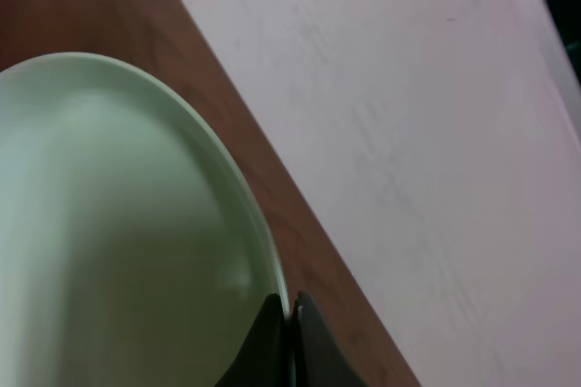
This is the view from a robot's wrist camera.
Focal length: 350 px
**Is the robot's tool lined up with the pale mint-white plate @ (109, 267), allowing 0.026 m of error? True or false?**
False.

